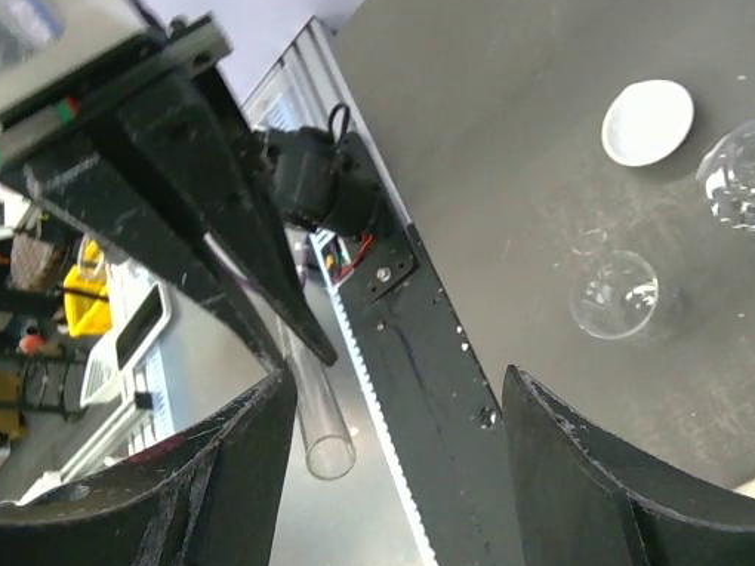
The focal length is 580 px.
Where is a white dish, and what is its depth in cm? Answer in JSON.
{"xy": [647, 122], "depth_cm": 42.6}
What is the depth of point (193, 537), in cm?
7.8
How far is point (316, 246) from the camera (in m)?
0.671
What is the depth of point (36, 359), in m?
2.950
